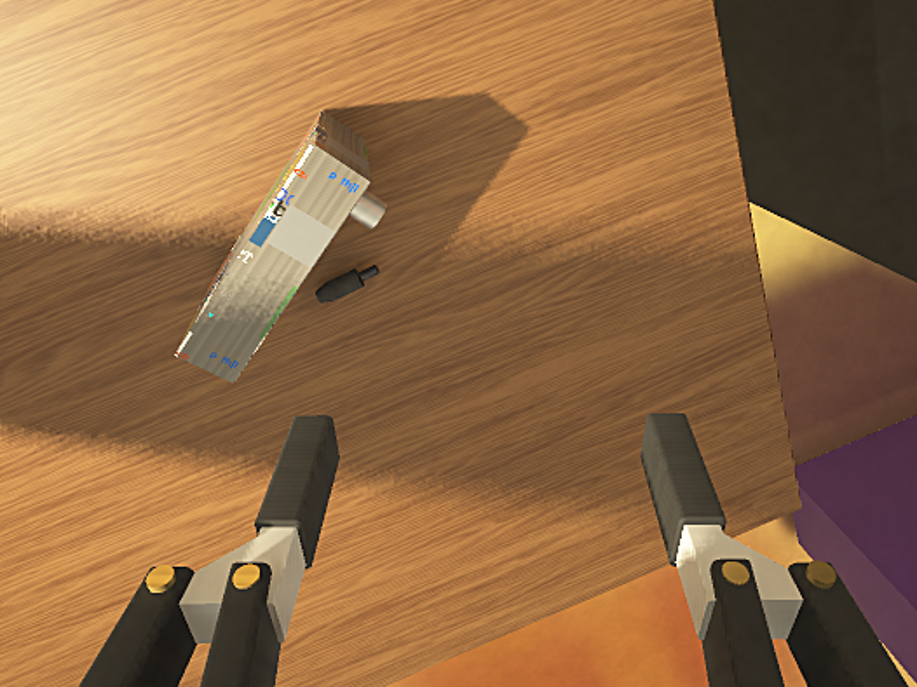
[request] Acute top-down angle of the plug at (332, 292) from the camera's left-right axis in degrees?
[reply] 25°.
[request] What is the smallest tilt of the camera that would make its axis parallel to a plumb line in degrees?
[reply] 29°.
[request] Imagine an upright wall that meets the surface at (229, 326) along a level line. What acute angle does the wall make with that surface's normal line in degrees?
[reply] 0°.
